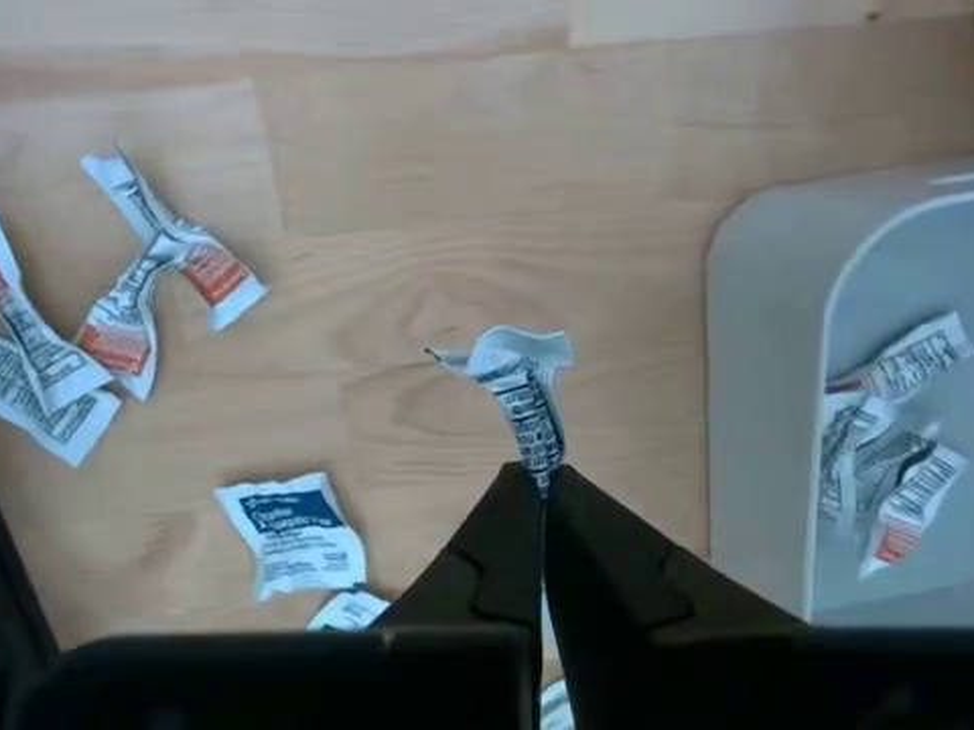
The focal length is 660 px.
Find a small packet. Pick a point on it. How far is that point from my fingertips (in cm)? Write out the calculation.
Where the fingertips would meet: at (533, 486), depth: about 11.0 cm
Small packet: at (910, 505), depth: about 25.5 cm
Ahead = object depth - fingertip depth = 25.5 - 11.0 = 14.5 cm
Right of the fingertips: about 16.2 cm
Down from the fingertips: about 3.4 cm
Straight-line distance = sqrt(ahead^2 + right^2 + down^2) = sqrt(14.5^2 + 16.2^2 + 3.4^2) = 22.0 cm
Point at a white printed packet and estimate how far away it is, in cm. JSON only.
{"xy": [285, 514], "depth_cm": 23.6}
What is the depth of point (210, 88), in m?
0.186
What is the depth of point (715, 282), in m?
0.209
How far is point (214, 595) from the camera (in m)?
0.251
